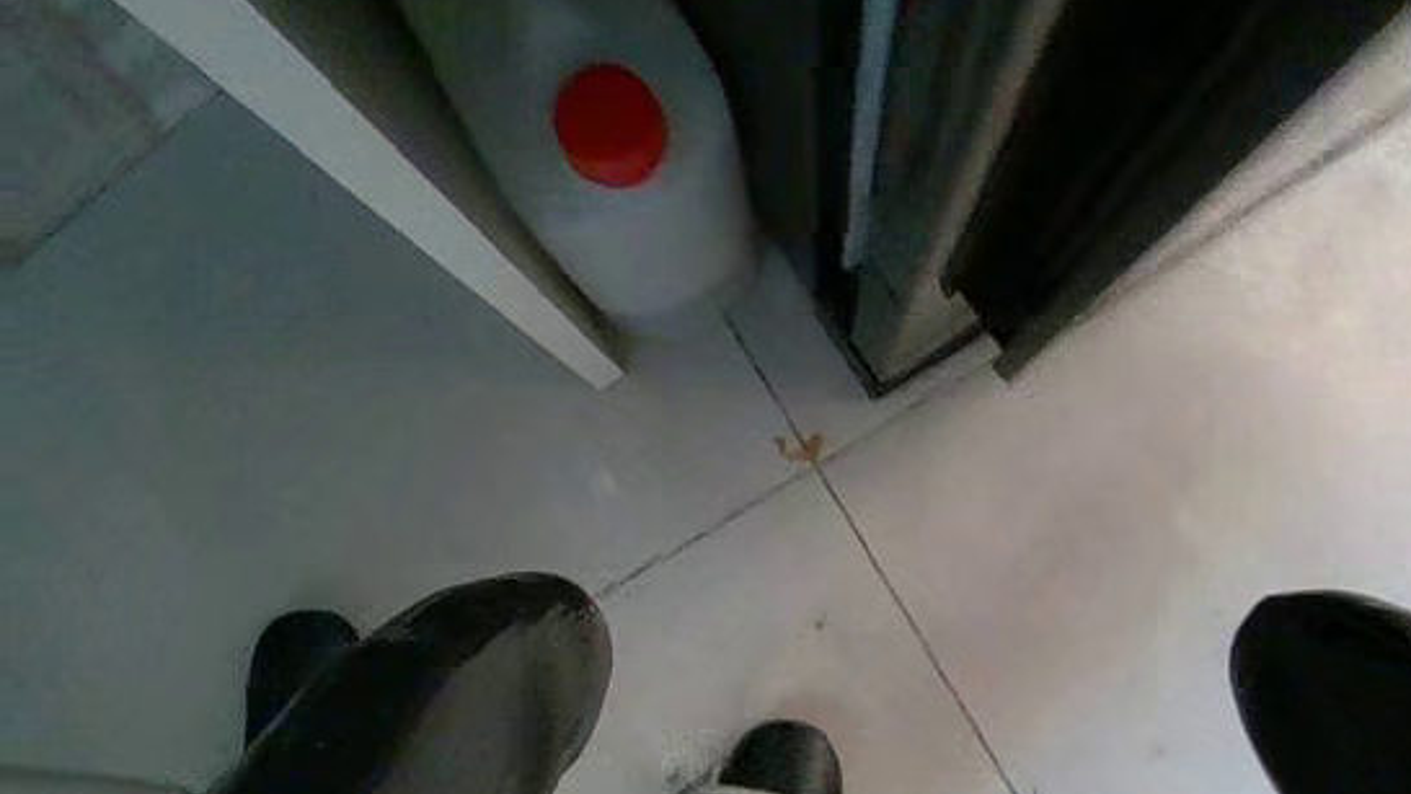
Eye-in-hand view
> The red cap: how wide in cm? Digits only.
4.0
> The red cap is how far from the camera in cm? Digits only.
39.1
